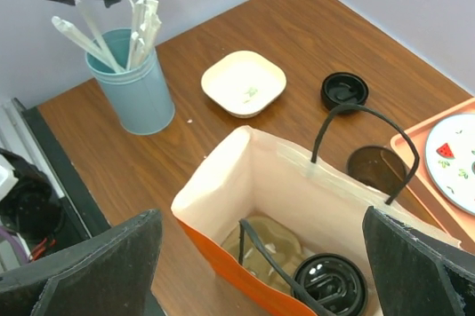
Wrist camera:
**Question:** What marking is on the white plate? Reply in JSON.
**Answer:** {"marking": "red watermelon slice and small green marks"}

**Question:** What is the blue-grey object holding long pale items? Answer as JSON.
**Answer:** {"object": "bucket"}

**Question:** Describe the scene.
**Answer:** An open bag with dark handles stands on a brown wood-look table, with a clear container and a round black item inside it. Around it are a cream dish, a small black bowl, a dark round item, a blue-grey bucket holding pale long objects, and an orange tray with a decorated plate. Dark gripper fingers show at the lower edges of the view.

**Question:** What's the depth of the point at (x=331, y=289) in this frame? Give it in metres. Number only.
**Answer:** 0.405

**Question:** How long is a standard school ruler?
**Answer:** About 30 cm (12 inches)

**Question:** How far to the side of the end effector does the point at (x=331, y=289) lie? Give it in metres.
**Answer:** right 0.078

